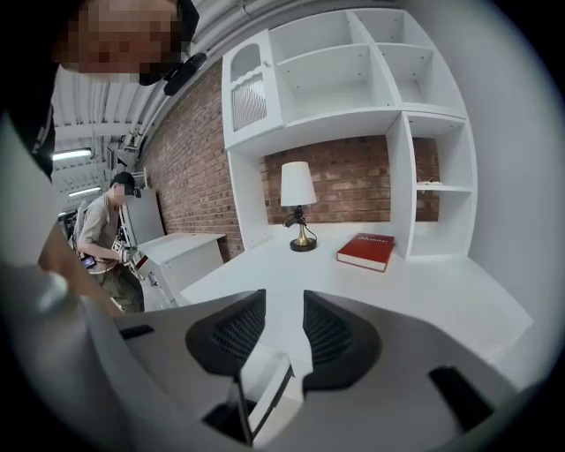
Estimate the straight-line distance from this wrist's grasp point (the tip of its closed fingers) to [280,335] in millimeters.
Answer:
207

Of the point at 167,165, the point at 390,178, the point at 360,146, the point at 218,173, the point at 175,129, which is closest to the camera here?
the point at 390,178

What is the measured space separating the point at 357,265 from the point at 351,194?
41.8 cm

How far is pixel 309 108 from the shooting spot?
0.57 m

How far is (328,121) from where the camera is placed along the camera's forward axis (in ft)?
1.30

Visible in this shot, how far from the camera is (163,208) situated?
5.733ft

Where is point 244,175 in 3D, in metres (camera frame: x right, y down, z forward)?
(-0.210, -0.260, 0.650)

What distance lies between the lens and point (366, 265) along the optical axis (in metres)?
0.39

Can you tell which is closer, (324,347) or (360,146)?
(324,347)

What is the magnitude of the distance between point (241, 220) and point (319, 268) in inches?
16.67

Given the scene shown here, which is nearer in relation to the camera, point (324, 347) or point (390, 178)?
point (324, 347)

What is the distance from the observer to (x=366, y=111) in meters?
0.31

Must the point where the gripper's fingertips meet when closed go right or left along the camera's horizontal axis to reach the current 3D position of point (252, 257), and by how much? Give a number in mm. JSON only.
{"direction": "left", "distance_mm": 140}

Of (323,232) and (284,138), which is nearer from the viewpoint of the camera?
(284,138)

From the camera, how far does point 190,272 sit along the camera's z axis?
0.87 meters

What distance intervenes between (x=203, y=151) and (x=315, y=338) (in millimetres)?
1470

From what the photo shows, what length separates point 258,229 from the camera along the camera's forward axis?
76.3cm

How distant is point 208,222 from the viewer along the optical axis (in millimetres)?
1257

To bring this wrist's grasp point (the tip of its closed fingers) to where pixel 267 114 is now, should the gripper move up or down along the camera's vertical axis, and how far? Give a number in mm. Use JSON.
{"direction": "up", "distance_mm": 477}

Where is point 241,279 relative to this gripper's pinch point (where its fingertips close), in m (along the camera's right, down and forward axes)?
(-0.144, 0.135, 0.329)

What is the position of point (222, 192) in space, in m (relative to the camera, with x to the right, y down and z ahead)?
(-0.539, -0.280, 1.069)

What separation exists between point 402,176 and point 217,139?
4.177ft

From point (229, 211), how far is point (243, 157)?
560 mm

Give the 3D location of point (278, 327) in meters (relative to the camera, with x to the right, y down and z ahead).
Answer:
(-0.014, 0.218, 0.243)

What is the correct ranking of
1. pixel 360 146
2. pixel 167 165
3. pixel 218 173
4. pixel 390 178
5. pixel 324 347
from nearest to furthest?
pixel 324 347 < pixel 390 178 < pixel 360 146 < pixel 218 173 < pixel 167 165

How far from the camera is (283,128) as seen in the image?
1.434 feet

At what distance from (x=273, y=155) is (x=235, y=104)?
14.89 inches
